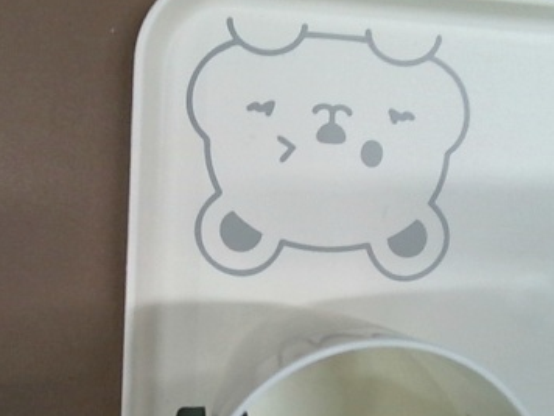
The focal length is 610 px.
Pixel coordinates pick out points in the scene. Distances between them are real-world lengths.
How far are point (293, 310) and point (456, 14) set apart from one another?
4.87 inches

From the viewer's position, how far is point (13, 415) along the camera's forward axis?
0.678 ft

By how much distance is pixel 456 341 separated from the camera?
23.1cm

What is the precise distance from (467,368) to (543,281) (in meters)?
0.086

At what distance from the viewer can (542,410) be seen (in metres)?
0.237

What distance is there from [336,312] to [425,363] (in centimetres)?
3.8

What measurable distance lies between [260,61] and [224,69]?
0.043ft

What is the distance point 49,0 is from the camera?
0.208m

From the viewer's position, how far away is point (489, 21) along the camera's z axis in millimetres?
229

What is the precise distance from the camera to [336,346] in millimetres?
145

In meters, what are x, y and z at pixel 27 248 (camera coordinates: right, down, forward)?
(-0.088, 0.014, 0.207)

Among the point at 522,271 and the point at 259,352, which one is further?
the point at 522,271

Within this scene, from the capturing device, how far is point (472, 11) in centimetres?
22.7

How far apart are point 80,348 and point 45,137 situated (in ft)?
0.247

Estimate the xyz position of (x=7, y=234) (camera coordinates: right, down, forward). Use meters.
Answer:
(-0.095, 0.009, 0.206)

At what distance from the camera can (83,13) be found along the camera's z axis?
8.27 inches

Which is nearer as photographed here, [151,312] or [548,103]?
[151,312]

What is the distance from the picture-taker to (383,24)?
0.735 feet

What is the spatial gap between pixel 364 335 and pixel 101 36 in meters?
0.135

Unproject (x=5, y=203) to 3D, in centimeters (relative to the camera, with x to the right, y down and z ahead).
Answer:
(-9.5, -0.2, 20.6)
